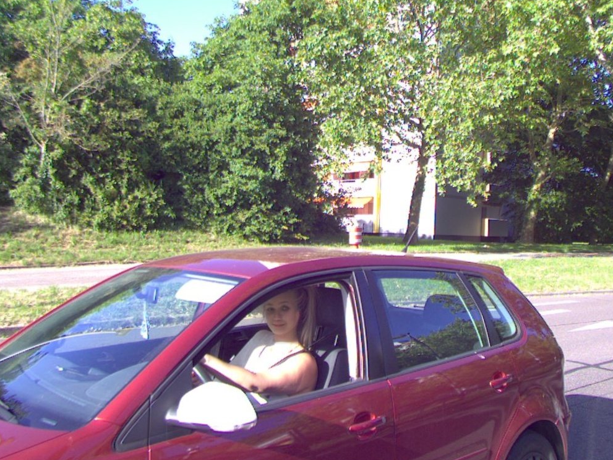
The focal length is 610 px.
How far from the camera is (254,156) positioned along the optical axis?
23.0 m

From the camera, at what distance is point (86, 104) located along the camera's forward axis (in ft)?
61.1

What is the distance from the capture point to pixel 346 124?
2164 cm

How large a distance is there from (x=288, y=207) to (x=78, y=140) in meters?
7.50

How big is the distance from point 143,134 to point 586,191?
2942cm

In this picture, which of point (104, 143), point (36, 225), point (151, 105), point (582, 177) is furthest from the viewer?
point (582, 177)

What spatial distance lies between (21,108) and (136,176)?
406 cm

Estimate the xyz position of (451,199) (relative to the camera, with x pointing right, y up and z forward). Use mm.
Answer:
(10901, 2238, 46405)

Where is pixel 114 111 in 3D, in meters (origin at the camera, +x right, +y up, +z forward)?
(-6.25, 3.68, 19.91)

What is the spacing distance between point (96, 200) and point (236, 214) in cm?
486

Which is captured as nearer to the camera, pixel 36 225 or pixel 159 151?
pixel 36 225

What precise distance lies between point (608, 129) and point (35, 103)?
3599cm

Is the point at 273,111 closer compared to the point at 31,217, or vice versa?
the point at 31,217

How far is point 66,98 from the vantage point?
66.6ft

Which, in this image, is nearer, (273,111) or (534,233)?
(273,111)

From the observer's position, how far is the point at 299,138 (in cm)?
2377

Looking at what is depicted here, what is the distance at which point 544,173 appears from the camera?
117 ft

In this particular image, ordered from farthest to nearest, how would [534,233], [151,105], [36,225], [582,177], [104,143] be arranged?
[582,177] → [534,233] → [151,105] → [104,143] → [36,225]

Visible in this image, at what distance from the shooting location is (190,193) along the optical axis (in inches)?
867

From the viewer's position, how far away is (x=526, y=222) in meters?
36.0

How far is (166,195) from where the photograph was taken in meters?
22.2

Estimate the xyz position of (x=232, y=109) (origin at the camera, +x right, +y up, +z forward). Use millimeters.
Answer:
(-2820, 4363, 23272)

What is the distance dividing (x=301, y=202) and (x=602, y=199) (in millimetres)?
25972
